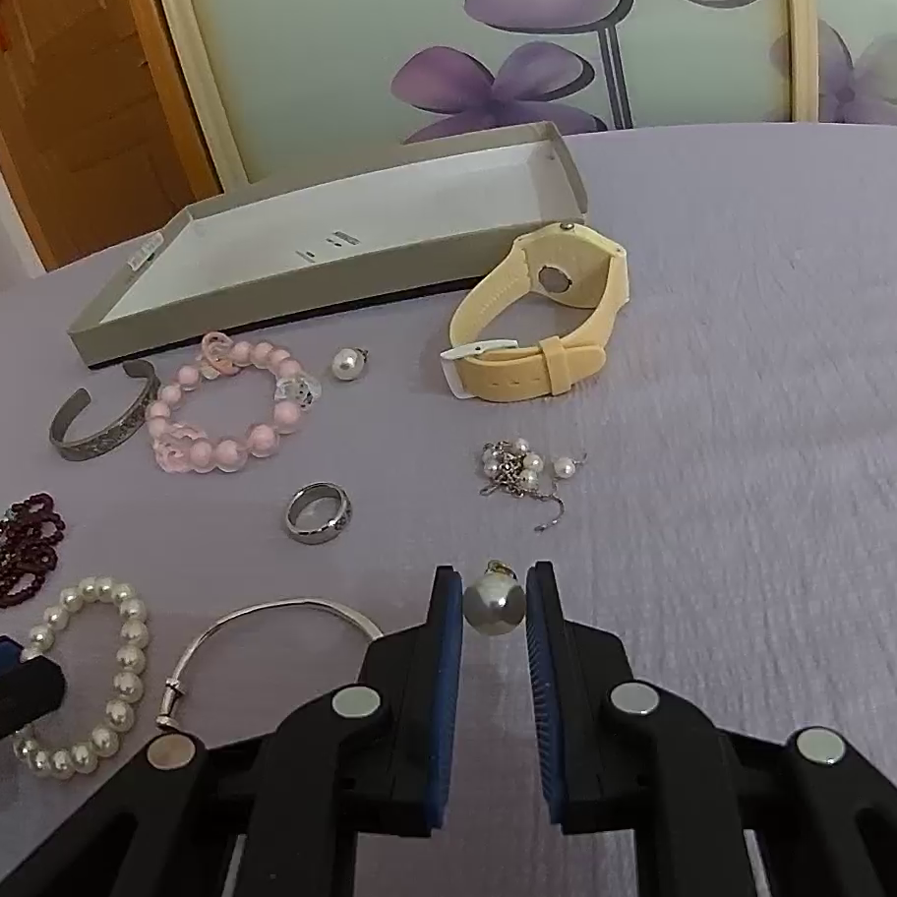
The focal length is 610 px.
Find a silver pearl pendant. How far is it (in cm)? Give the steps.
Location: (493, 602)
Endpoints: (474, 627), (517, 580)
Apparent size = √((517 − 474)² + (627 − 580)²) = 64 px
Physical size ≈ 1.4 cm
Depth = focal length × physical size ÷ apparent size = 610 × 1.4 ÷ 64 = 13.3 cm
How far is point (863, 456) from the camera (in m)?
0.166
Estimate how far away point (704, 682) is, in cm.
12.8
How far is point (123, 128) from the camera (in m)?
1.158
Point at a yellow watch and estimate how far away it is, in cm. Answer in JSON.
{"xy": [569, 265], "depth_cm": 23.5}
